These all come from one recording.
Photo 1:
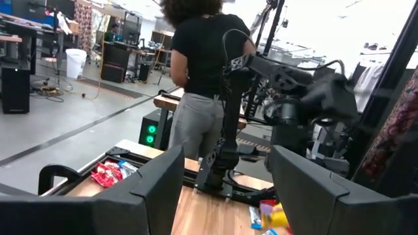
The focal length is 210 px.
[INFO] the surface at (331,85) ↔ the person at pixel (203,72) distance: 0.74 meters.
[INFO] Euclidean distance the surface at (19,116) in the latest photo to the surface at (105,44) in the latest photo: 2.97 meters.
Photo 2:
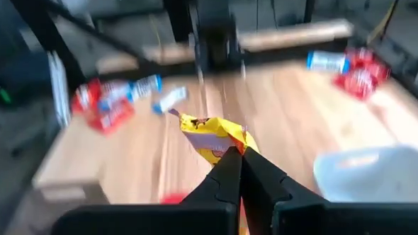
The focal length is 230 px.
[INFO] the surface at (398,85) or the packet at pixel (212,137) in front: The packet at pixel (212,137).
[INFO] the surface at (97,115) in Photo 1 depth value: 3.34 meters.
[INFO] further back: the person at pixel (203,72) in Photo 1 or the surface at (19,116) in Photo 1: The surface at (19,116) in Photo 1.
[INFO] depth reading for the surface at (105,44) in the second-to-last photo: 5.07 meters.
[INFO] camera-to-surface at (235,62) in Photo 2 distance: 0.57 meters.
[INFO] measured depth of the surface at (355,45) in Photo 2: 0.57 meters.
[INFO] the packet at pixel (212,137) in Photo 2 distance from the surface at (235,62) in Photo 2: 0.48 meters.
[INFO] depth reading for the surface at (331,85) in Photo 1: 0.33 meters.
